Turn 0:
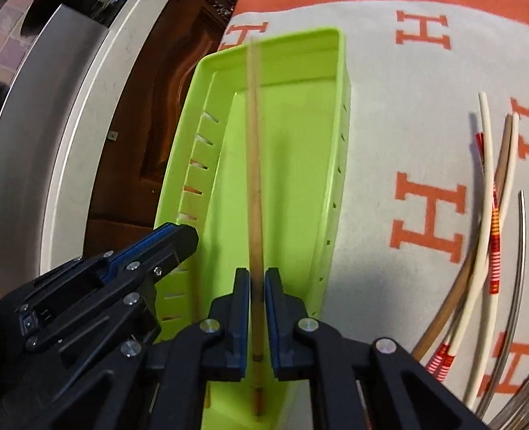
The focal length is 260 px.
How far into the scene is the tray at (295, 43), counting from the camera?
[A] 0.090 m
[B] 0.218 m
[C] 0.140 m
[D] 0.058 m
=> C
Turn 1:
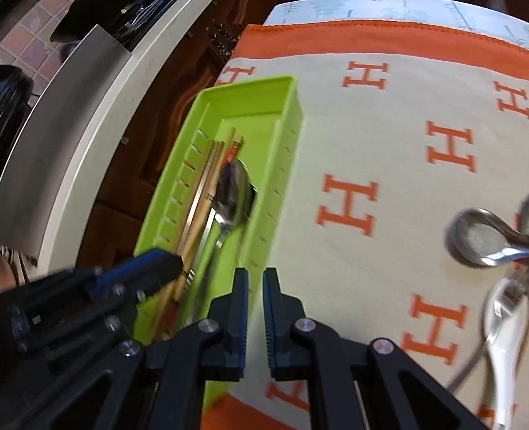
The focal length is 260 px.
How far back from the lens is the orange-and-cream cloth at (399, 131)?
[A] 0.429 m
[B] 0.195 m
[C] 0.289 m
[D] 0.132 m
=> B
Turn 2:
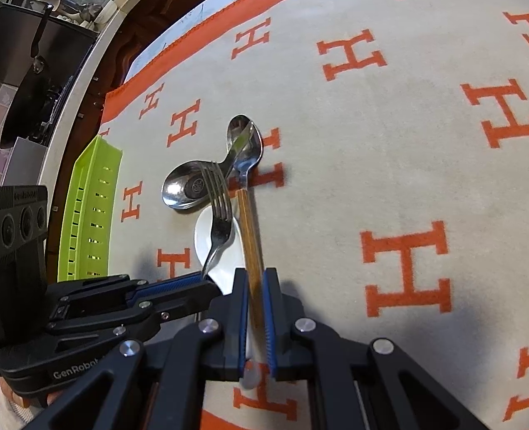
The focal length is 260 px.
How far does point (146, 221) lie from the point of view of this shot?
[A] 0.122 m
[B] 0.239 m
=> B
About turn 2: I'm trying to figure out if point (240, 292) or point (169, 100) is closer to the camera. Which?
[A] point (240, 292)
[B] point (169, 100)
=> A
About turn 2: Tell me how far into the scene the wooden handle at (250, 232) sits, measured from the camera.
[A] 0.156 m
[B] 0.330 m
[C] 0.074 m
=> A
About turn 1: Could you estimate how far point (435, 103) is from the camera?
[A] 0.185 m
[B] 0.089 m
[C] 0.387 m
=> A
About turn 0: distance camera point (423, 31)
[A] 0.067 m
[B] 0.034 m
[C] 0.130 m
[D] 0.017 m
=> C
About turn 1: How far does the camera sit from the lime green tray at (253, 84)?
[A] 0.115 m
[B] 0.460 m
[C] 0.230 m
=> C
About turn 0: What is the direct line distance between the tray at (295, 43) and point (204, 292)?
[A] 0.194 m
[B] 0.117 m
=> A
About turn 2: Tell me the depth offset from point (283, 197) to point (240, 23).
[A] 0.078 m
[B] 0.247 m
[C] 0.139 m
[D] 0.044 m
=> A
